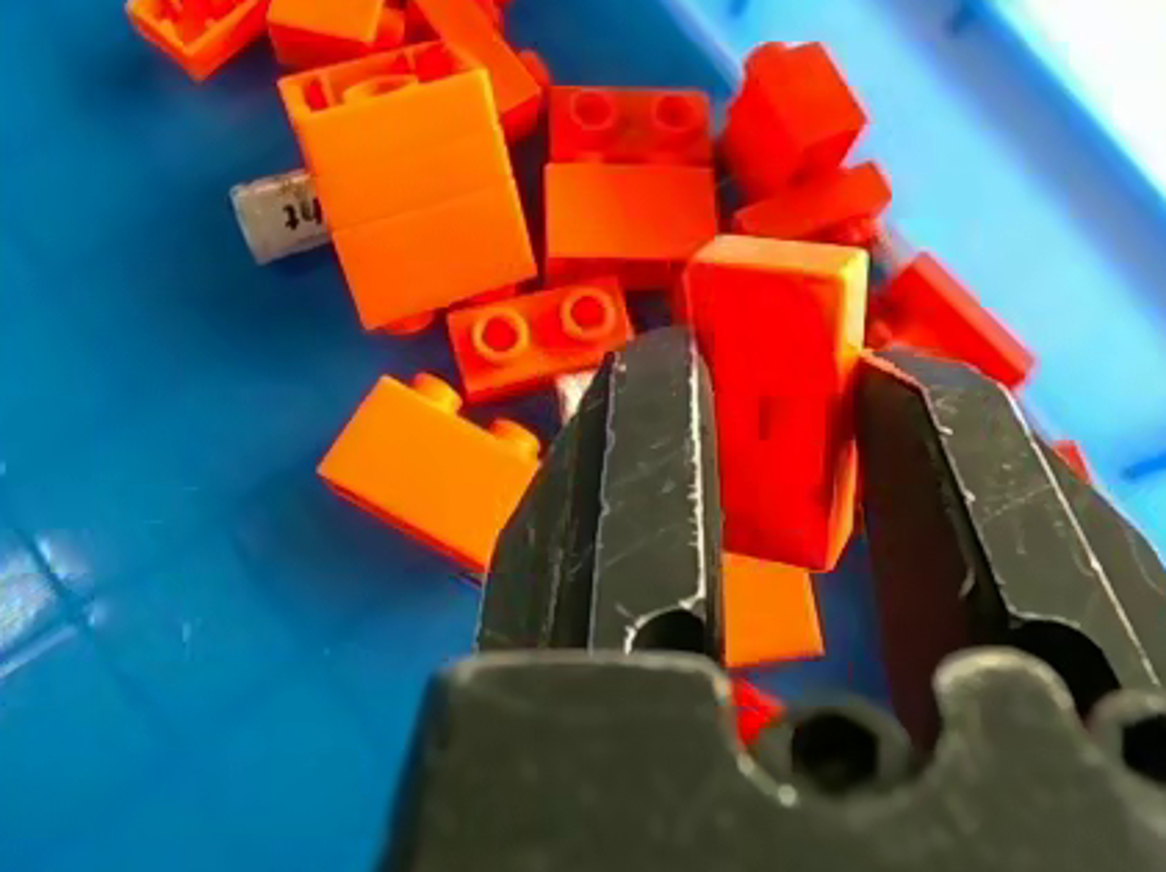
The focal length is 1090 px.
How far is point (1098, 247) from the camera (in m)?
0.173
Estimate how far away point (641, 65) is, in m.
0.217
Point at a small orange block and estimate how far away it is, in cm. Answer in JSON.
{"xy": [776, 394], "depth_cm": 11.0}
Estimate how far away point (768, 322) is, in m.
0.107
